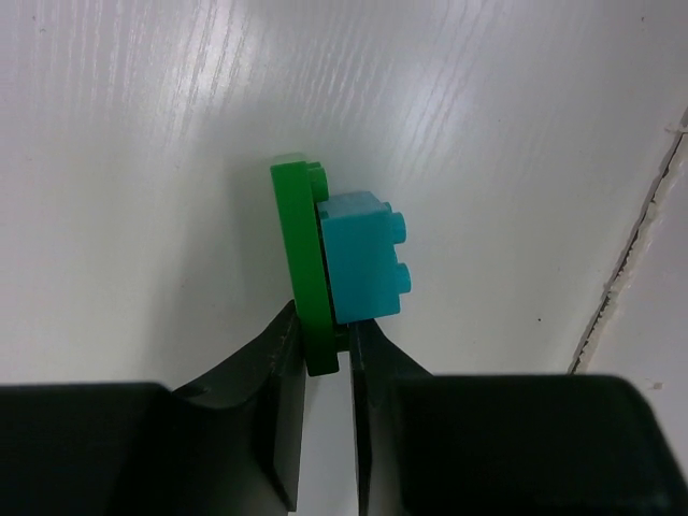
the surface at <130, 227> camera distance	0.13m
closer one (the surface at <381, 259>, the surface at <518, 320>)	the surface at <381, 259>
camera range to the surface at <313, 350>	0.13m
